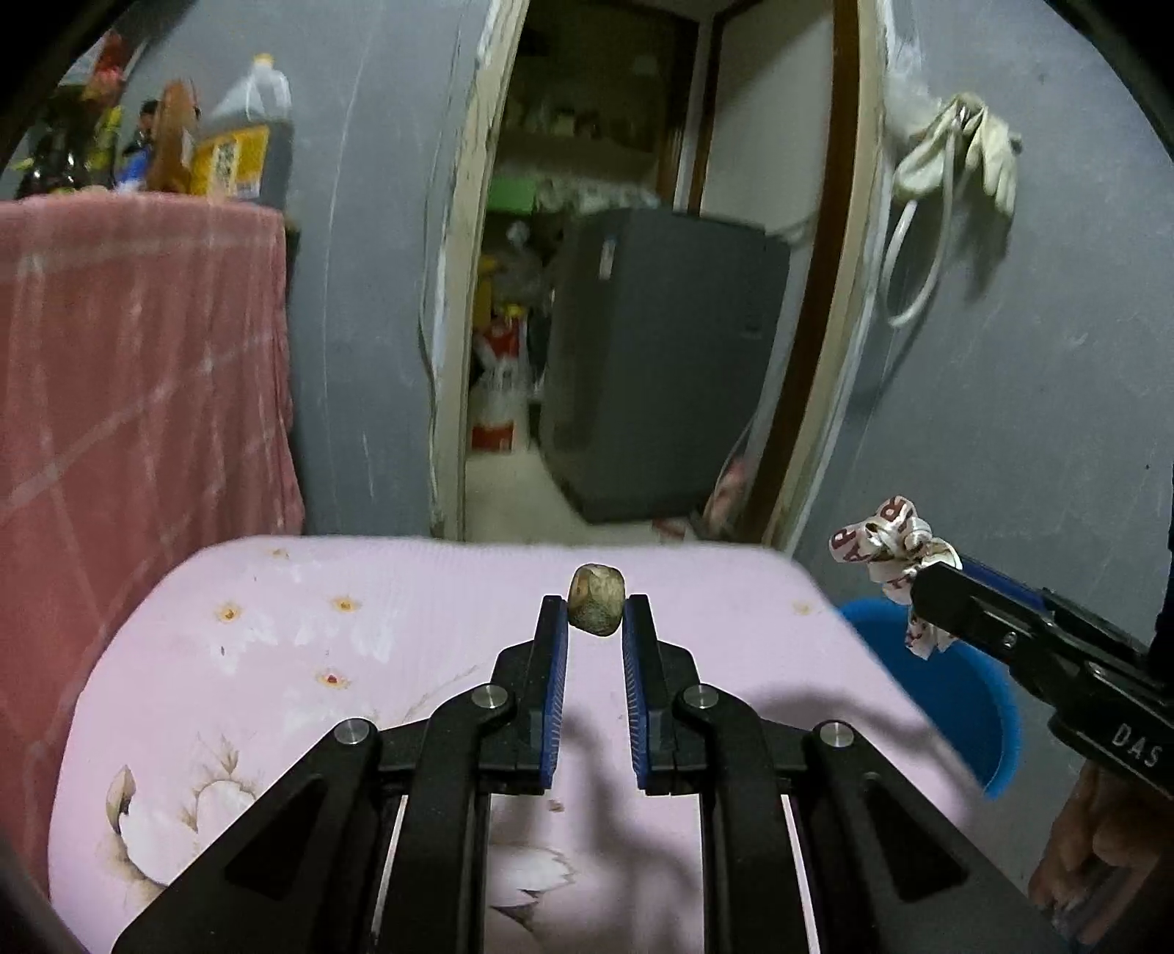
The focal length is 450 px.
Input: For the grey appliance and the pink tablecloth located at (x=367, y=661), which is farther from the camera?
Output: grey appliance
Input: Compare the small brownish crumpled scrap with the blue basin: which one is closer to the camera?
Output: small brownish crumpled scrap
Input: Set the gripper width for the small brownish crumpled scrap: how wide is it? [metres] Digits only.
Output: 0.015
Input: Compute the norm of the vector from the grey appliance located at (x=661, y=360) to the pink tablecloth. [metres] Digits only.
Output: 1.001
